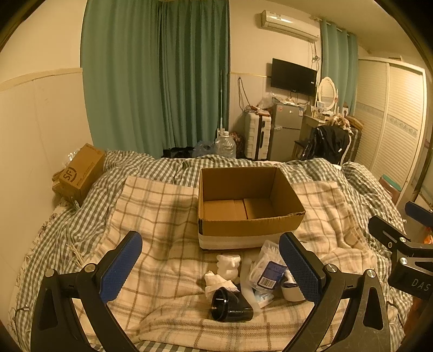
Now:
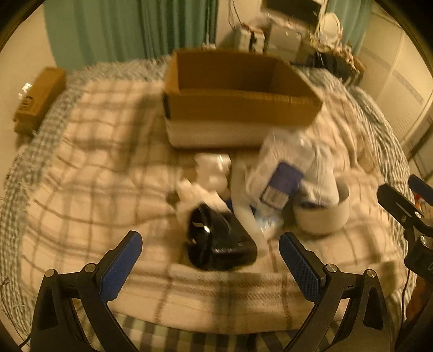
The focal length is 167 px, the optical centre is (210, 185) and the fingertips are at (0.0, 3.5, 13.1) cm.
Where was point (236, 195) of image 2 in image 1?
[243, 281]
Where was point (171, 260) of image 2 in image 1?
[202, 317]
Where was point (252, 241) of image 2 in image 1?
[251, 307]
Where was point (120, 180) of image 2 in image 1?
[162, 266]
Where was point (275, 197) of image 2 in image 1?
[266, 282]
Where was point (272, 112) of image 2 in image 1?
[268, 227]
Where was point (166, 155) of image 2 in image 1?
[196, 253]
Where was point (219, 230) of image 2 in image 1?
[231, 301]
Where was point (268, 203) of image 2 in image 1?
[262, 286]
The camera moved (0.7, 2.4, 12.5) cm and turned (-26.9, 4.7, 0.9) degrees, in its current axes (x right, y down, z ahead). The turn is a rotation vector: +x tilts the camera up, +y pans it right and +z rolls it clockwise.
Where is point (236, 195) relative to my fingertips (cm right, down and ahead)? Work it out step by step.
Match in image 1: (243, 281)
Lens distortion: too large to triangulate
Depth ≈ 20.8 cm
Right of the camera = (x − centre x) × depth / focal length = (236 − 210) × 20.8 / 167 = 3.2 cm
Down from the camera = (y − centre y) × depth / focal length = (195 − 185) × 20.8 / 167 = 1.2 cm
From the fingertips = (right, down, depth) − fingertips = (3.2, 1.2, 20.8) − (0.0, 3.5, 13.1) = (3.2, -2.3, 7.7) cm
Between the fingers? no
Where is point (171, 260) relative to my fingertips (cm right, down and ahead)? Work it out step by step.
Match in image 1: (202, 317)
Lens distortion: too large to triangulate
Depth ≈ 14.8 cm
Right of the camera ≈ -3.7 cm
Down from the camera ≈ 7.3 cm
From the fingertips = (right, down, depth) − fingertips = (-3.7, 7.3, 14.8) − (0.0, 3.5, 13.1) = (-3.7, 3.8, 1.7) cm
Between the fingers? no
